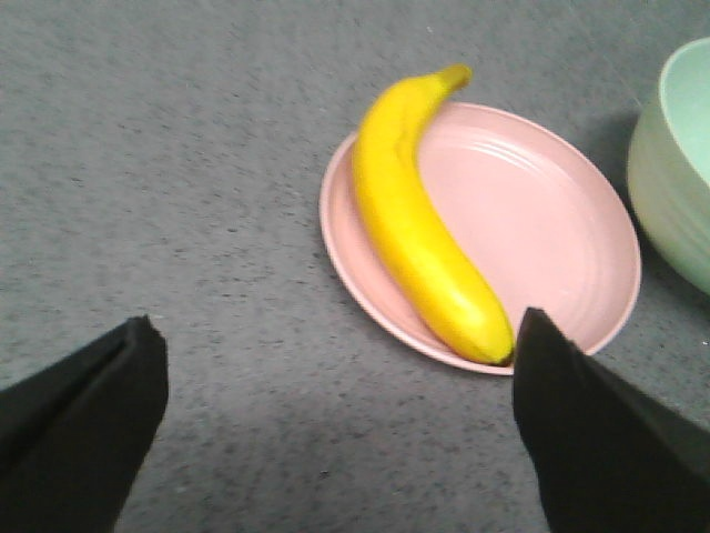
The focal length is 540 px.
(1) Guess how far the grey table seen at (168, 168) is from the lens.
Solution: The depth is 346 millimeters.
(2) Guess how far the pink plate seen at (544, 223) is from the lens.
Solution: The depth is 364 millimeters.
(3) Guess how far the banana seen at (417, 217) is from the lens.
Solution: The depth is 298 millimeters.
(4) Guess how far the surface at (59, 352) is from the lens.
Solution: The depth is 271 millimeters.
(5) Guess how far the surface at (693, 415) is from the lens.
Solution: The depth is 308 millimeters.
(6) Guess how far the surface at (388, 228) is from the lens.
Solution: The depth is 297 millimeters.
